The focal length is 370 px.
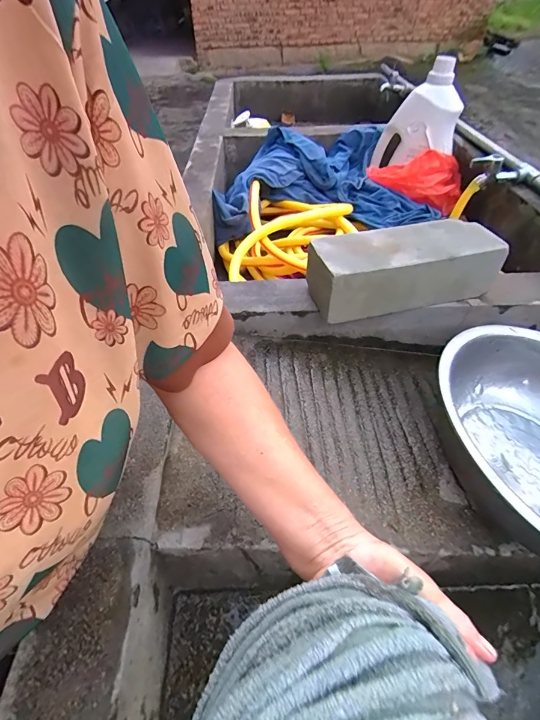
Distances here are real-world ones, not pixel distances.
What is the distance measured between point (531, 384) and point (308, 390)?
0.316 metres

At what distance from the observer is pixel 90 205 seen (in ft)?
0.535

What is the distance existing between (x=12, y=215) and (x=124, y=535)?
0.916 ft

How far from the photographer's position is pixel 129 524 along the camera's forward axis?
12.86 inches

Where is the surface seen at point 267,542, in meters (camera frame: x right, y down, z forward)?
(-0.002, 0.171, 0.346)

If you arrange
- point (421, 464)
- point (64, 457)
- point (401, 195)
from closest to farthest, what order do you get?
point (64, 457), point (421, 464), point (401, 195)

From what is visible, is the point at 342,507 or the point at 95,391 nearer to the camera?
the point at 95,391

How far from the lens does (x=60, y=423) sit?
0.577 feet

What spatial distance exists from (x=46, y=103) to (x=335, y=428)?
0.397 metres

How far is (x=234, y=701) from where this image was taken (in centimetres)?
13.3

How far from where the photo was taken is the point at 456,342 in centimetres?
44.6

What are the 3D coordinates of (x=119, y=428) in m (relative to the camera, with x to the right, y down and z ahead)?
(-0.091, 0.041, 0.222)

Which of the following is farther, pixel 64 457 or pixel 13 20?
pixel 64 457

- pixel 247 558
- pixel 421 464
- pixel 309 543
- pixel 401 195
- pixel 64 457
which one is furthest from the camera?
pixel 401 195

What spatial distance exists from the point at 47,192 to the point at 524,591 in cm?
60.7

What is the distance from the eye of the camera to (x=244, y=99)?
1.796m

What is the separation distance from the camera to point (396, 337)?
57.0cm

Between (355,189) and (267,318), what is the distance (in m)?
0.725

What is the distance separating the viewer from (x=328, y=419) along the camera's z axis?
1.516 ft

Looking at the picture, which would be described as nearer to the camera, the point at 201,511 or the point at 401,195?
the point at 201,511

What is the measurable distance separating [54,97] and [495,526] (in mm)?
492

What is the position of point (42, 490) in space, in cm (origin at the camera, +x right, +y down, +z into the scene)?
(-11.1, 6.4, 18.0)

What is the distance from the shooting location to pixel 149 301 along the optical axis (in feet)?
0.739
